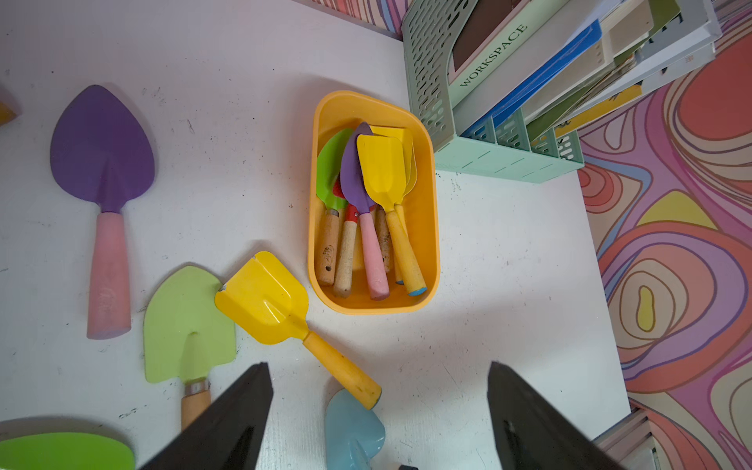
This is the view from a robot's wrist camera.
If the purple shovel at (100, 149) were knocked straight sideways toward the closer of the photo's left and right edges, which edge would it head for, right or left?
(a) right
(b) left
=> b
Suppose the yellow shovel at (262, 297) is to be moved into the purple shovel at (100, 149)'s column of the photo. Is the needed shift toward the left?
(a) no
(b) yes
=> b
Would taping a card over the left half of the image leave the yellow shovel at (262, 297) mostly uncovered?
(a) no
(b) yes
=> a
